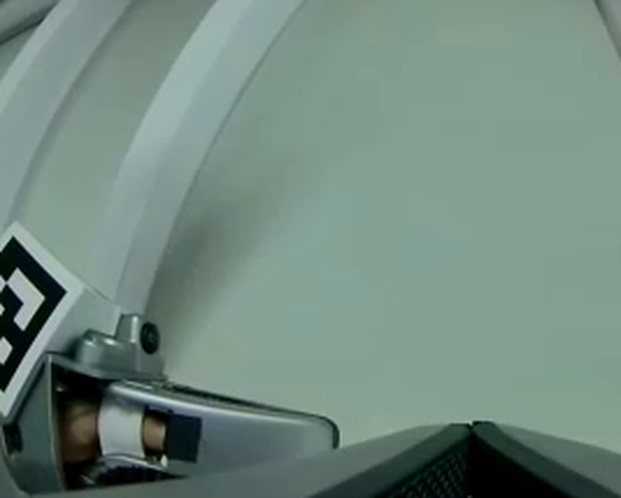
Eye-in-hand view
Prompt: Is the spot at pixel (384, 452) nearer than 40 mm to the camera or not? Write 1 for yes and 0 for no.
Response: 0

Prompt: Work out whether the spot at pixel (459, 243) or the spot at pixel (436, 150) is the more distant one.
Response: The spot at pixel (436, 150) lies farther out.

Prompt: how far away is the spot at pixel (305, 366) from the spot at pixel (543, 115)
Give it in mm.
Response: Looks like 511 mm.

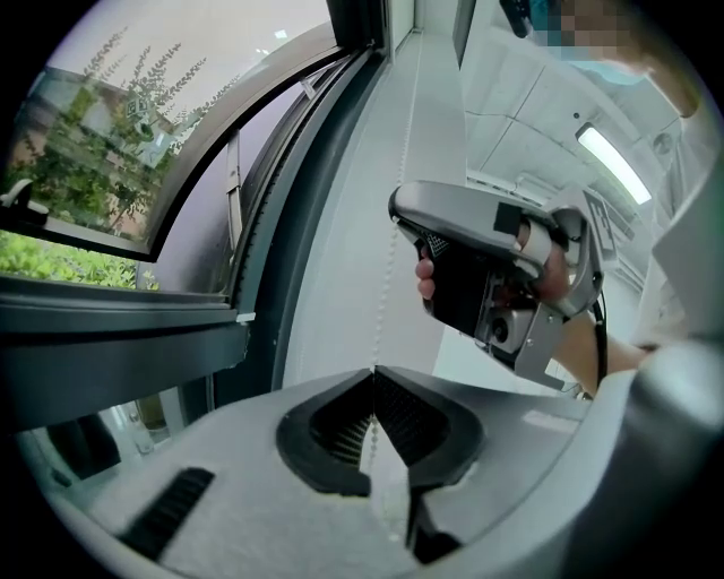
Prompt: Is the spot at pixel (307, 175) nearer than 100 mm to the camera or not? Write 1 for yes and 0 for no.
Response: 0

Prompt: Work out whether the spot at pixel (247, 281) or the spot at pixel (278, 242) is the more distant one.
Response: The spot at pixel (278, 242) lies farther out.

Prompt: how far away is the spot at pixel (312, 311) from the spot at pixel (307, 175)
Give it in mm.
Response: Looks like 219 mm.

